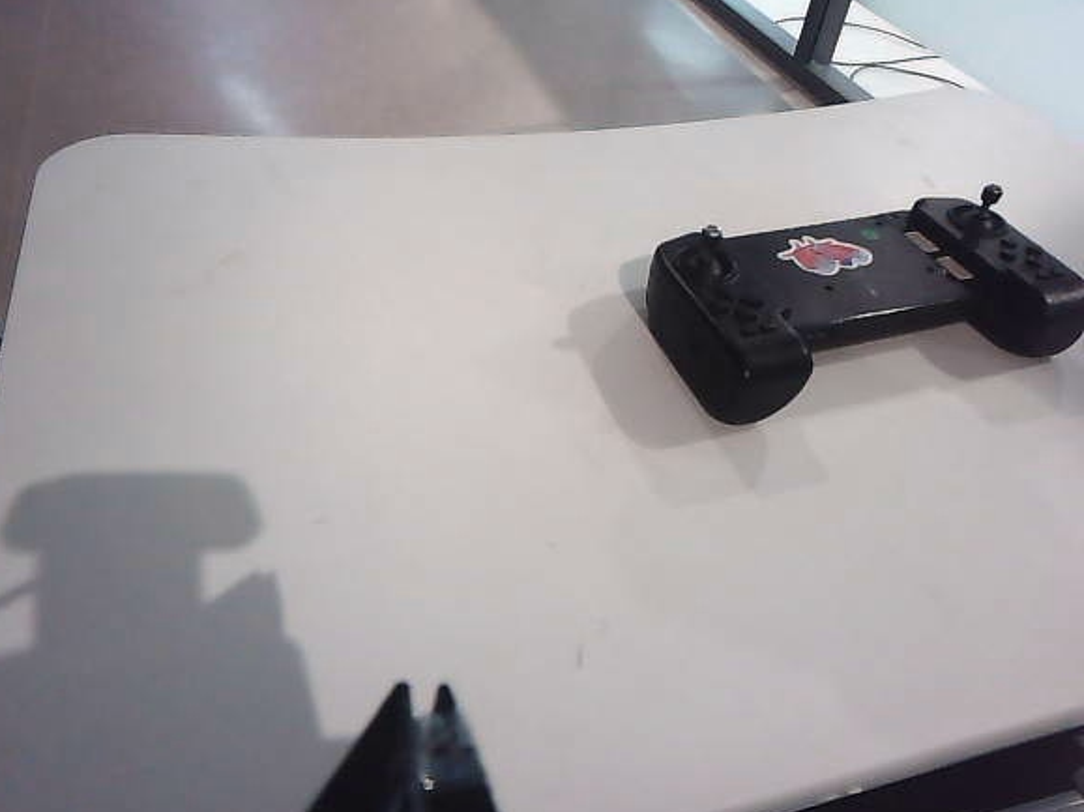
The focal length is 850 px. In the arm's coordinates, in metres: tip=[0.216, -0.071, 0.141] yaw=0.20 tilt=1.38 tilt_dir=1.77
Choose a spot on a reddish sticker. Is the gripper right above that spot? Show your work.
Reddish sticker: pixel (824, 257)
Where the gripper would land: below the picture
Offset right in the picture ≈ 0.180 m
Offset up in the picture ≈ 0.344 m
Picture right, in the arm's axes = (cos(yaw), sin(yaw)) = (cos(0.20), sin(0.20)) = (0.980, 0.199)
Picture up, in the arm's axes = (-sin(yaw), cos(yaw)) = (-0.199, 0.980)
Move = offset right × picture right + offset up × picture up = 0.180 × (0.980, 0.199) + 0.344 × (-0.199, 0.980) = (0.108, 0.373) m
New position = tip + move = (0.216, -0.071) + (0.108, 0.373) = (0.324, 0.302) m
Distance to move = √(0.108² + 0.373²) = 0.388 m
Lined up (within 0.02 m)? 0.388 ≥ 0.02, so no
